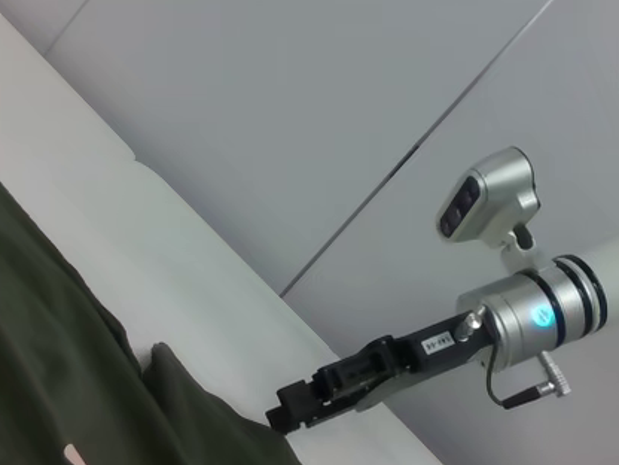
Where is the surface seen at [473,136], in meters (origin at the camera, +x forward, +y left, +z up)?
(0.877, -0.158, 0.093)

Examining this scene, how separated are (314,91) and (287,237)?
0.496 ft

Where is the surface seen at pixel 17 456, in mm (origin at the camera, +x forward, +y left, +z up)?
(377, 121, -93)

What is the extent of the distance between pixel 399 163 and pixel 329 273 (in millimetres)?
131

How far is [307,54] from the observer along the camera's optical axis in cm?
91.9

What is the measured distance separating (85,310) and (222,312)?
21.7cm

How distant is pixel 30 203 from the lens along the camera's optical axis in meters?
0.63

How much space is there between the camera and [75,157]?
782 millimetres

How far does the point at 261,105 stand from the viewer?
933 mm

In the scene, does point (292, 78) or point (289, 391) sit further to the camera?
point (292, 78)

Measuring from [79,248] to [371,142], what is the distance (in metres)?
0.37

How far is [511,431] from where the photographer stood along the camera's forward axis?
87.0 centimetres

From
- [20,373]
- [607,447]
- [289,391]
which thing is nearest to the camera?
[20,373]

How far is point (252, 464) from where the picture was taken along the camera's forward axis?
20.59 inches

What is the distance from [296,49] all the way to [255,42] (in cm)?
4.6

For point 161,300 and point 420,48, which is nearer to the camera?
point 161,300

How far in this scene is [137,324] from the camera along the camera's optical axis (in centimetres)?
59.8

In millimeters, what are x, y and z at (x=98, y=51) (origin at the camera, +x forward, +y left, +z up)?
(983, 230, 198)

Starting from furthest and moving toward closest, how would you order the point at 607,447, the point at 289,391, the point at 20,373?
the point at 607,447 → the point at 289,391 → the point at 20,373

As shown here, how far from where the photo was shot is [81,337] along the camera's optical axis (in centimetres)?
50.7

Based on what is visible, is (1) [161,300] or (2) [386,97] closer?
(1) [161,300]

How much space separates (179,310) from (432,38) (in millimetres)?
392

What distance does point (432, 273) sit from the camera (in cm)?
88.9
